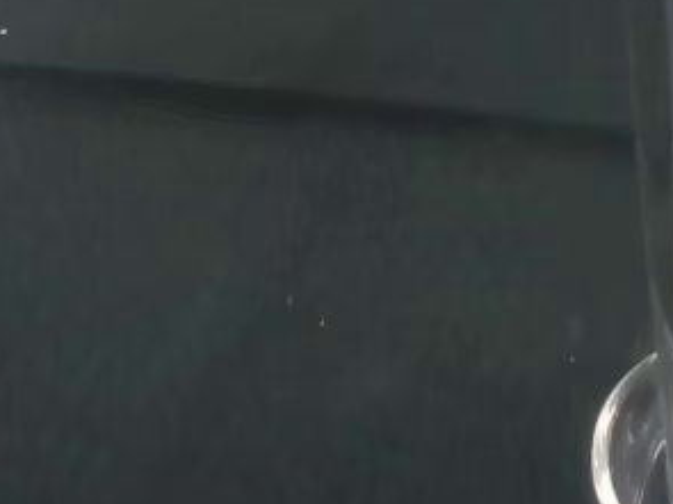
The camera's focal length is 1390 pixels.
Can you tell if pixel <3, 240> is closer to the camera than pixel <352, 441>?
No.
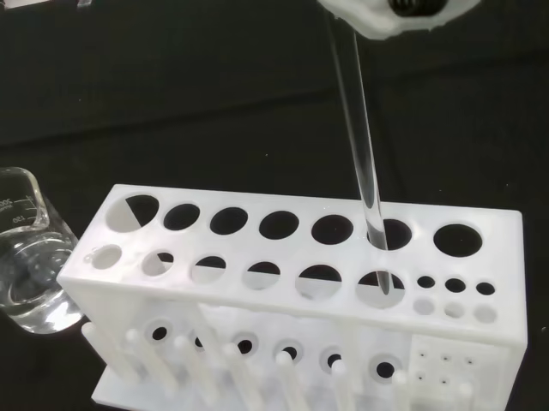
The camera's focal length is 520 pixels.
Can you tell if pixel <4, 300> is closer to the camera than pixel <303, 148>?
Yes.
